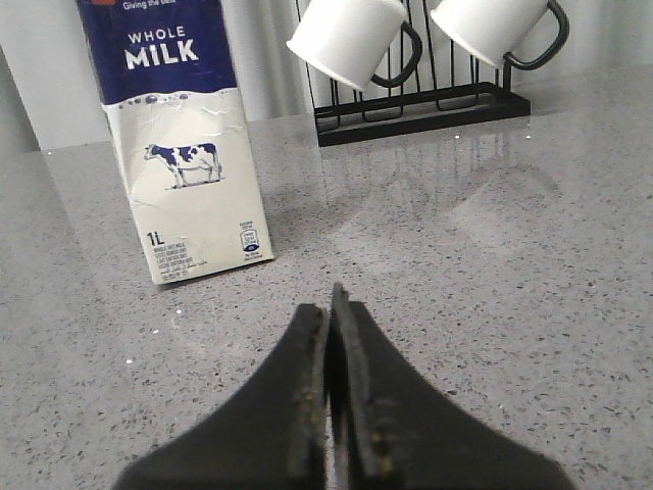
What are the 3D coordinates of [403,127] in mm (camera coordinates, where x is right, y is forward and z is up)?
(82, 540, 105)

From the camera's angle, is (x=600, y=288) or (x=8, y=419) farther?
(x=600, y=288)

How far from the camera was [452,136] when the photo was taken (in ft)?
1.676

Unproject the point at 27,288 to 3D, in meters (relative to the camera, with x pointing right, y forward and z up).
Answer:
(-0.202, 0.342, -0.043)

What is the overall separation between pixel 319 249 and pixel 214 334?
0.096 metres

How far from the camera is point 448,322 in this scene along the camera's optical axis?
9.61 inches

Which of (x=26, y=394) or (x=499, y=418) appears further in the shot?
(x=26, y=394)

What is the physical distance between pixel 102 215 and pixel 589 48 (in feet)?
2.077

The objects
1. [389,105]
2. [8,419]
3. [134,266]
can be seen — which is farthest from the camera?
[389,105]

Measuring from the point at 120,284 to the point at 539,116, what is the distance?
1.417 feet

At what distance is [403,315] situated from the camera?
0.831 feet

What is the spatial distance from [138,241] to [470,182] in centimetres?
26.2

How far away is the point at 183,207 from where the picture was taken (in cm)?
29.1

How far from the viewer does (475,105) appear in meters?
0.570

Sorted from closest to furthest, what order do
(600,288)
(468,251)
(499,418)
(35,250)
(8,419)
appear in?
(499,418), (8,419), (600,288), (468,251), (35,250)

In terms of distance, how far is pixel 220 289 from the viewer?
11.89 inches

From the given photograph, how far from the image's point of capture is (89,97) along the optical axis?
26.86 inches

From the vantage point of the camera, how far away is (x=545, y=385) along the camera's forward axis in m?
0.201

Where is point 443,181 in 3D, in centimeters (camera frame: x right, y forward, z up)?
(9.4, 40.8, 3.5)

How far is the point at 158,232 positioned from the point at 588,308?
0.230 metres

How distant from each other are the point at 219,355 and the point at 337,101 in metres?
0.430

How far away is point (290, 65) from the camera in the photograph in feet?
2.239

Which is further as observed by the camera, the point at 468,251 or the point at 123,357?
the point at 468,251
